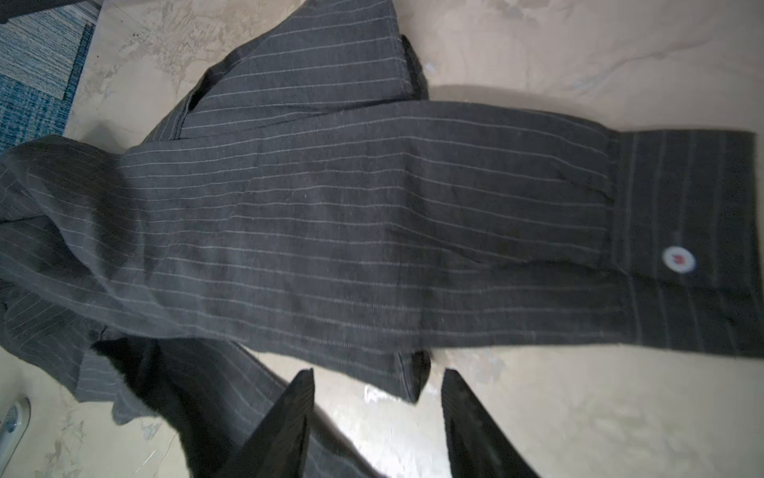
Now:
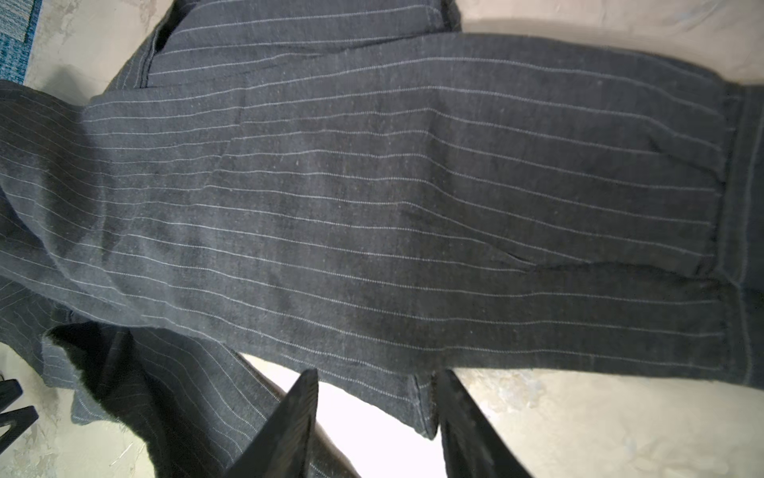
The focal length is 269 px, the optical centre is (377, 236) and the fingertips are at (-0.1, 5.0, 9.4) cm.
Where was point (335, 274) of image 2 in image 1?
[337, 280]
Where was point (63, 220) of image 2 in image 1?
[109, 249]
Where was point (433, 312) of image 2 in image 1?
[411, 304]
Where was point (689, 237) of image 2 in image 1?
[591, 239]
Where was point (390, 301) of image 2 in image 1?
[379, 297]
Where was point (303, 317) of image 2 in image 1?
[311, 315]
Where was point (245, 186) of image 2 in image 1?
[264, 215]
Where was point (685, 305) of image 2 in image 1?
[593, 289]
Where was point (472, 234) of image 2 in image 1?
[441, 245]
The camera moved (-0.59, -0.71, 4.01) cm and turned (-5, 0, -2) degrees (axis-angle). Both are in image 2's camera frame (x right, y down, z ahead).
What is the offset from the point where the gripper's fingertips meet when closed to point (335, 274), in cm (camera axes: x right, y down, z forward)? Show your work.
In image 1: (337, 280)
Lens distortion: small, but non-square pixels can throw off triangulation
Depth by eye ≈ 14.1 cm
Right of the camera = (x - centre x) × depth / focal length = (335 - 377) × 14.1 / 269 = -2.2 cm
Down from the camera = (y - centre y) × depth / focal length = (274 - 236) × 14.1 / 269 = 2.0 cm
Offset = (right, down, depth) - fingertips = (-2.2, 2.0, 14.1) - (-0.1, 5.0, 9.4) = (-2.1, -3.0, 4.7) cm
Between the fingers? no
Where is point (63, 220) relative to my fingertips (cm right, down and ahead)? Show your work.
In image 1: (109, 249)
Lens distortion: small
Corrected for the turn = (109, 249) rotated by (5, 0, 2) degrees = (109, 216)
Disparity in x = 109 - 63 = 46 px
Pixels from centre = 109 - 377 = -268 px
Depth = (focal length × move right - pixels from centre × move ahead) / disparity = (269 × (-0.59) - (-268) × 4.01) / 46 = (-158.71 - (-1074.68)) / 46 = 915.97 / 46 = 19.9 cm
Right of the camera = (x - centre x) × depth / focal length = (63 - 377) × 19.9 / 269 = -23.2 cm
Down from the camera = (y - centre y) × depth / focal length = (220 - 236) × 19.9 / 269 = -1.2 cm
Offset = (right, down, depth) - fingertips = (-23.2, -1.2, 19.9) - (-0.1, 5.0, 9.4) = (-23.1, -6.2, 10.5) cm
Between the fingers? no
